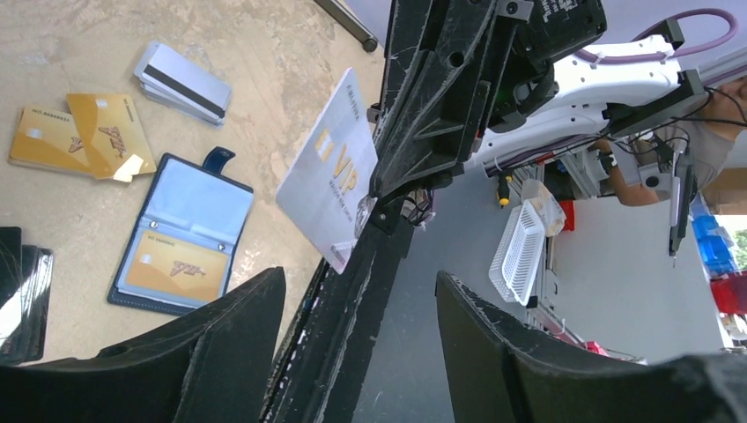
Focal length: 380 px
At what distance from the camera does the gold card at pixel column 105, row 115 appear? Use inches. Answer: 14 inches
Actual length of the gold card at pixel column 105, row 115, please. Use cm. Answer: 9 centimetres
